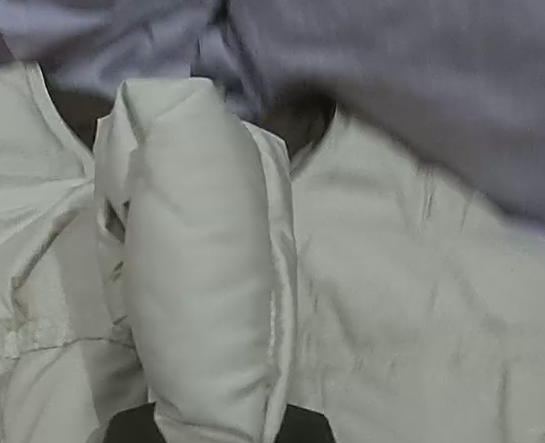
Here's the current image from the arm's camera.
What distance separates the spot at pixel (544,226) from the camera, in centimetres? 44.5 cm
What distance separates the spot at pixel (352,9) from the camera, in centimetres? 29.9 cm
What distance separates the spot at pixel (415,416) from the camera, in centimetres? 21.5 cm
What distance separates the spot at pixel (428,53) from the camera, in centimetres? 31.1 cm
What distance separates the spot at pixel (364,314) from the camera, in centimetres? 24.8 cm
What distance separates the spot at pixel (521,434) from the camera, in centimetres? 21.1 cm
